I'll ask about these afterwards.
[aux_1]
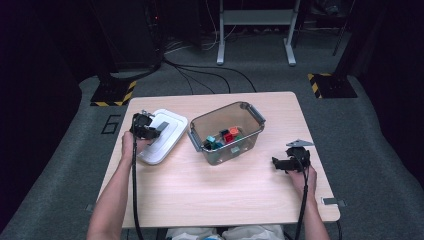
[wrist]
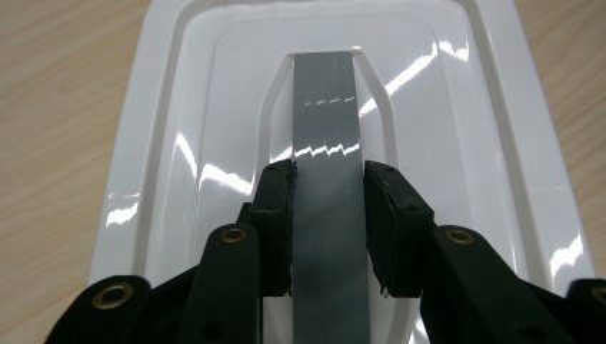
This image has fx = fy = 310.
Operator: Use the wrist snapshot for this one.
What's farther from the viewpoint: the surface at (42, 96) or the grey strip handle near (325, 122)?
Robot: The surface at (42, 96) lies farther out.
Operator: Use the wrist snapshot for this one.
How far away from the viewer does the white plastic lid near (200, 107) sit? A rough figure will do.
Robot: The white plastic lid near (200, 107) sits about 171mm away.
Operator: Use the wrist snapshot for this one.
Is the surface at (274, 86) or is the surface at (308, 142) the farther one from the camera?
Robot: Probably the surface at (274, 86).
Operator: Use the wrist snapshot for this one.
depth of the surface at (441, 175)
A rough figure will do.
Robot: 147mm, roughly.
